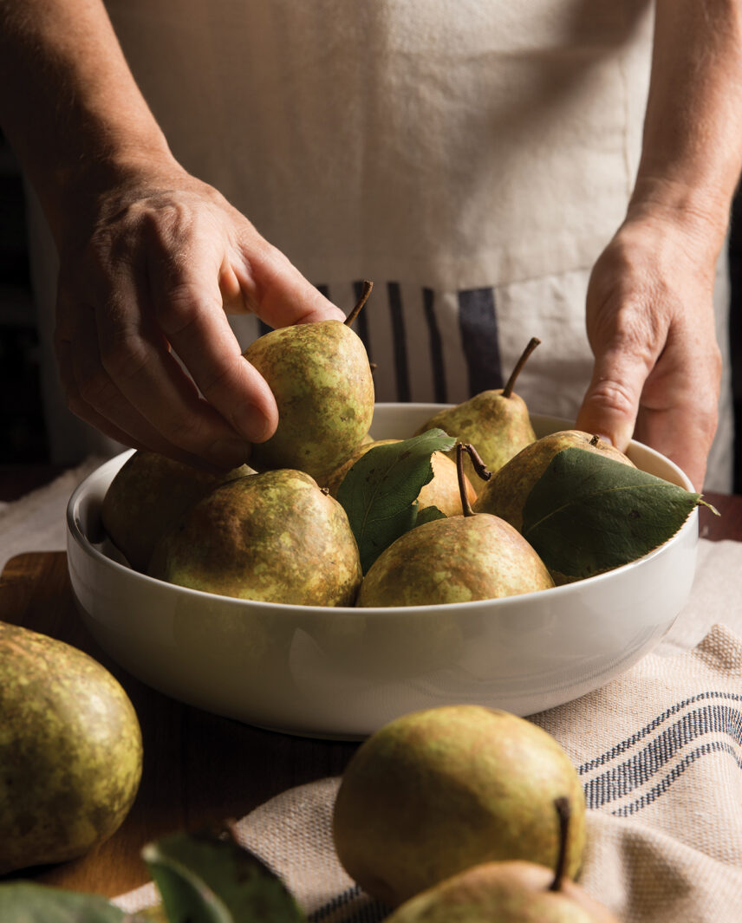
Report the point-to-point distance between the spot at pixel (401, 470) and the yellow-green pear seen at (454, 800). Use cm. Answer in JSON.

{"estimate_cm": 20.1}

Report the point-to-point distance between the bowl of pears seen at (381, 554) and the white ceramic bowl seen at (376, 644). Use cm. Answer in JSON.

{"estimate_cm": 7.7}

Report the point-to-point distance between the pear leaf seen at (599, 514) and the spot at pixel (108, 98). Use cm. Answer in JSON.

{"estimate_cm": 41.8}

